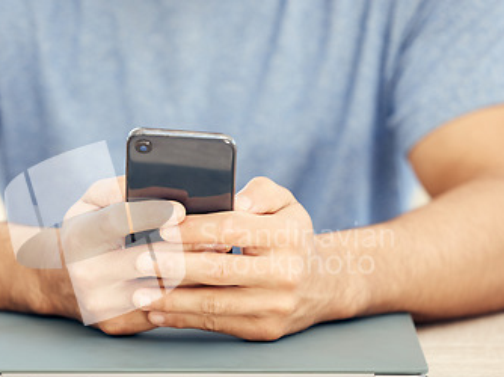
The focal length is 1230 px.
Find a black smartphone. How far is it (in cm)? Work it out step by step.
Position in the image: (181, 169)
Opposite edges: (126, 160), (234, 177)
Size in pixels = sqrt((234 - 126)**2 + (177 - 160)**2) = 109 px
True size ~ 7.3 cm
Distance from the camera = focal length * true size / size in pixels = 1230 * 7.3 / 109 = 82.4 cm
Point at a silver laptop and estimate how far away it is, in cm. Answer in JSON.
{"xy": [183, 356], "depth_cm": 81.2}
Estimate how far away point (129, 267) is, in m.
0.847
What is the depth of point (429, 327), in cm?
92.7
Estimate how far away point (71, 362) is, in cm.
79.8
